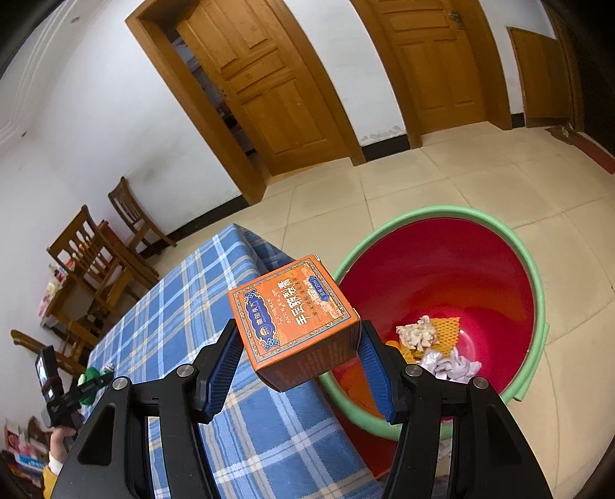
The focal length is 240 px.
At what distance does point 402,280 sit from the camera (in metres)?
0.333

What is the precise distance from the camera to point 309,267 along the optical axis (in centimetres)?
11.5

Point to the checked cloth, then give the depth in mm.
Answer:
(184, 307), 329 mm

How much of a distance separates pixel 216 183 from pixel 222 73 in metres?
0.968

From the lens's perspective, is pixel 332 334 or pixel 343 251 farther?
pixel 343 251

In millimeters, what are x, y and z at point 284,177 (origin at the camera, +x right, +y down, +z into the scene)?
(-157, -750, 1998)

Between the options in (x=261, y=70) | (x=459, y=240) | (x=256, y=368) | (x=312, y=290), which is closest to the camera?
(x=256, y=368)

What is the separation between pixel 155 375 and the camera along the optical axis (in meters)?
0.258

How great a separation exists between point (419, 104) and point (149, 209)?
2.541 m

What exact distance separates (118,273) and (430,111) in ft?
8.526

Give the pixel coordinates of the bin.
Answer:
[534,278]

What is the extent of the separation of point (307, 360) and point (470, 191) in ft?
4.126

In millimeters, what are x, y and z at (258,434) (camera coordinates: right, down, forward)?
(-36, 141, 155)

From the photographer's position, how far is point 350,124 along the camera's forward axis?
136.6 cm

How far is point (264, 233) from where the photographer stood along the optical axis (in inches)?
59.25

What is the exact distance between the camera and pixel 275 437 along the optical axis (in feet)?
0.487

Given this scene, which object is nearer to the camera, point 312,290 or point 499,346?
point 312,290

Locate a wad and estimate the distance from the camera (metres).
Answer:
(416, 331), 0.369 metres

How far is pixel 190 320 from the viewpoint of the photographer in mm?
300

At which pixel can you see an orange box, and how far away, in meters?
(296, 318), 0.097 meters

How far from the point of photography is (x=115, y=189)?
5.600ft
